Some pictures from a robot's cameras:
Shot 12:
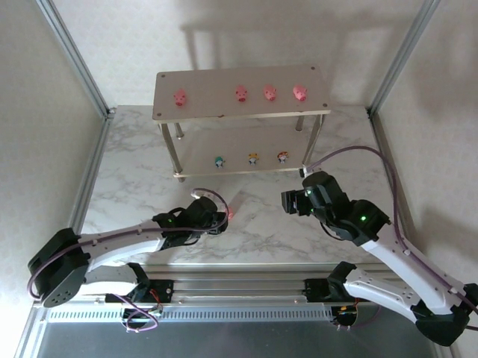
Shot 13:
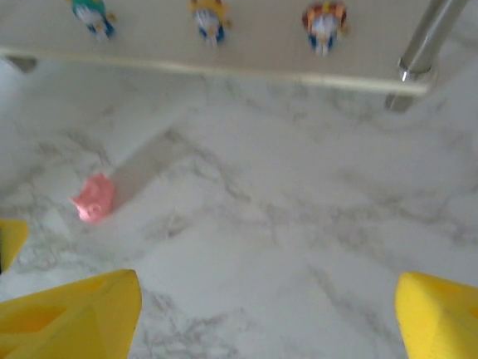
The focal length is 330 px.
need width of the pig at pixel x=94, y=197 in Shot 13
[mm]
Roughly 47 millimeters.
